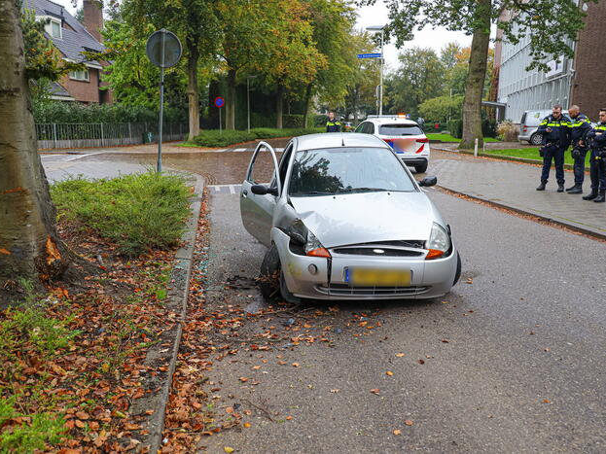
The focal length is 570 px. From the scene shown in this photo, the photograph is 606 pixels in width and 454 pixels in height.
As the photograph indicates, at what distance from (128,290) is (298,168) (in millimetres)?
2189

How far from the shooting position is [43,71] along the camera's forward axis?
4613 millimetres

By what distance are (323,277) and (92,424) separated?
7.68ft

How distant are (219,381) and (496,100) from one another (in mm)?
72752

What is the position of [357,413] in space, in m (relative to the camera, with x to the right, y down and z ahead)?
(0.32, 1.08, 3.32)

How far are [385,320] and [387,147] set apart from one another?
255 centimetres

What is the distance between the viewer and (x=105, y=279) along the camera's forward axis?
524cm

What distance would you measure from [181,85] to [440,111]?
40807mm

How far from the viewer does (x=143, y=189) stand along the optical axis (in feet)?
28.3

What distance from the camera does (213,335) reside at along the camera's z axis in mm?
4586

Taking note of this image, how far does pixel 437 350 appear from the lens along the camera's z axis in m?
4.22

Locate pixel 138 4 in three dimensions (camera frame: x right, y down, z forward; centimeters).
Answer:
(-805, -1091, 2833)

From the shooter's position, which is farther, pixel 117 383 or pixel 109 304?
pixel 109 304

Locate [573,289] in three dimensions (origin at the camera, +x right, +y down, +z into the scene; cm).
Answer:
(271, 62, 571)

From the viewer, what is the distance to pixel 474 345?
4303mm

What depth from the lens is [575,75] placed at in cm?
3532

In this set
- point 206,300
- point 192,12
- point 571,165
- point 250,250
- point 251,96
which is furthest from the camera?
point 251,96

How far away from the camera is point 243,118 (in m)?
49.1

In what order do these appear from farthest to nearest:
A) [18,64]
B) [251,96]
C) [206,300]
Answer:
1. [251,96]
2. [206,300]
3. [18,64]

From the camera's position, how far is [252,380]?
12.4 ft

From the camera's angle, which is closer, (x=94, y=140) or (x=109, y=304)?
(x=109, y=304)

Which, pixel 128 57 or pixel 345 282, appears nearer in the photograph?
pixel 345 282

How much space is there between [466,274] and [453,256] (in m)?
1.32
